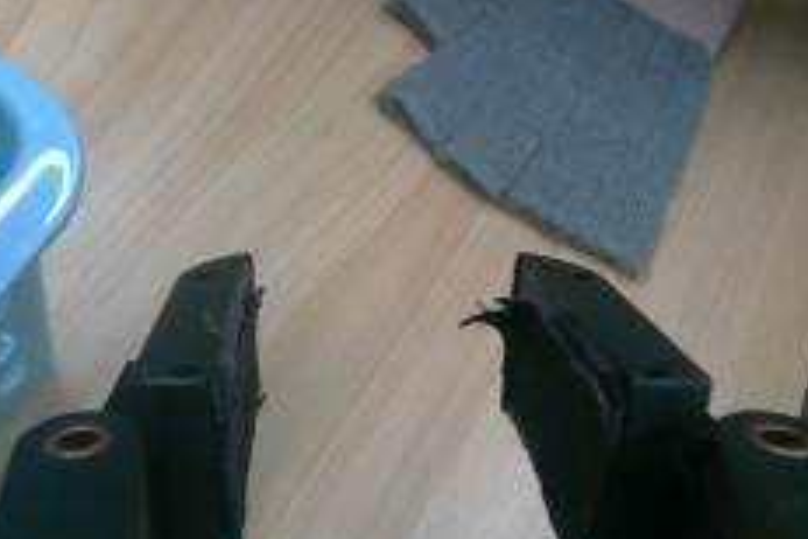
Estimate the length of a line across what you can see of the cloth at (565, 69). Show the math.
True span ≈ 11.1 cm
Opposite edges: (389, 5), (698, 117)
Apparent span = sqrt((698 - 389)^2 + (117 - 5)^2) = 329 px
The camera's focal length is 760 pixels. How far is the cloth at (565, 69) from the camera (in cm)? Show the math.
Depth = focal length * true span / apparent span = 760 * 11.1 / 329 = 25.6 cm
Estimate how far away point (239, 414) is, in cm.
9.0
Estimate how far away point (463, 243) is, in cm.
22.0
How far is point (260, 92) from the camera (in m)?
0.23
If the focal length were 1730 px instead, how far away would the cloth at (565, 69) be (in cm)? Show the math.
Depth = focal length * true span / apparent span = 1730 * 11.1 / 329 = 58.4 cm
